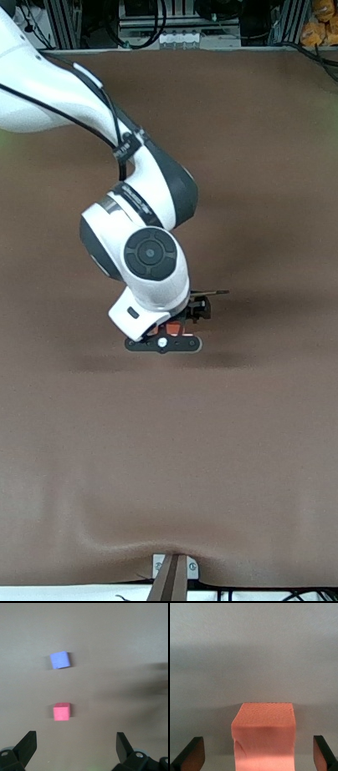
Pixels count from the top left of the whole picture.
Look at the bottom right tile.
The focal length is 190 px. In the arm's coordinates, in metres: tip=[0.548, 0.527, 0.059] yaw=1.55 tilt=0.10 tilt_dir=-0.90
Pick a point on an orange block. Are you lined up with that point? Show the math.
Orange block: at (264, 747)
Spot straight below the gripper: (259, 738)
Offset right in the picture ≈ 0.005 m
Offset up in the picture ≈ -0.009 m
Picture right, in the arm's axes = (cos(yaw), sin(yaw)) = (cos(1.55), sin(1.55)) = (0.021, 1.000)
Picture up, in the arm's axes = (-sin(yaw), cos(yaw)) = (-1.000, 0.021)
Move = offset right × picture right + offset up × picture up = 0.005 × (0.021, 1.000) + (-0.009) × (-1.000, 0.021) = (0.009, 0.005) m
Target = tip + move = (0.548, 0.527) + (0.009, 0.005) = (0.557, 0.532) m
Distance to move = √(0.009² + 0.005²) = 0.010 m
Lined up (within 0.02 m)? 0.010 < 0.02, so yes
